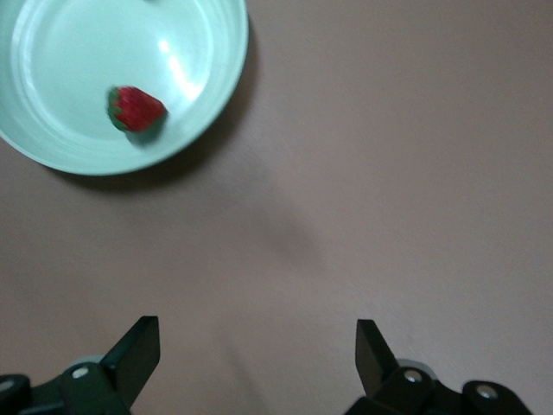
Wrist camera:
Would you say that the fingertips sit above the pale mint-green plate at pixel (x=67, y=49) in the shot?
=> No.
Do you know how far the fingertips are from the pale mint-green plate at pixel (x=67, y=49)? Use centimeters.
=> ~25.3 cm.
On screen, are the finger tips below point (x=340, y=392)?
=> No.
